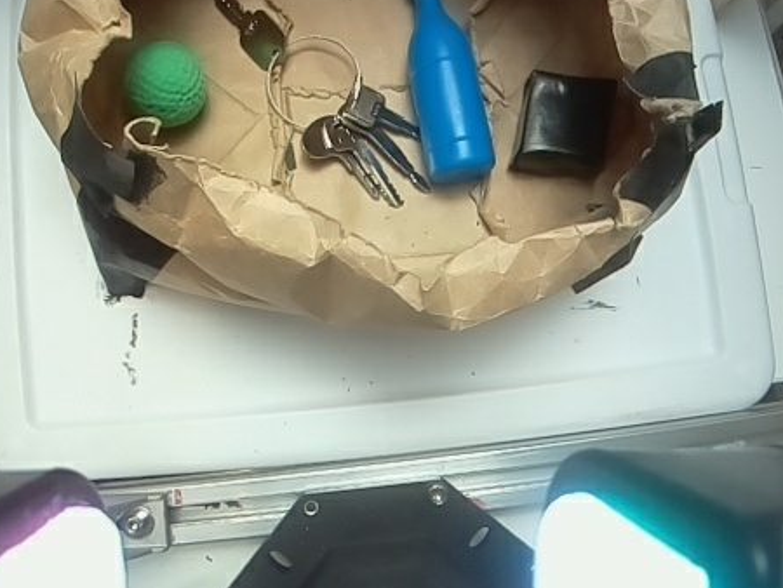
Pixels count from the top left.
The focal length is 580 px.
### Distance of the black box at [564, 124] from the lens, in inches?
Its depth is about 11.0 in.

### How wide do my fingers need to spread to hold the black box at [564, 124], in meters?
About 0.043 m, judging by the image.

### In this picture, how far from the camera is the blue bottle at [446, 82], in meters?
Roughly 0.280 m from the viewpoint.

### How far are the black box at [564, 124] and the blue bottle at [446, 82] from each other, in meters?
Roughly 0.062 m.

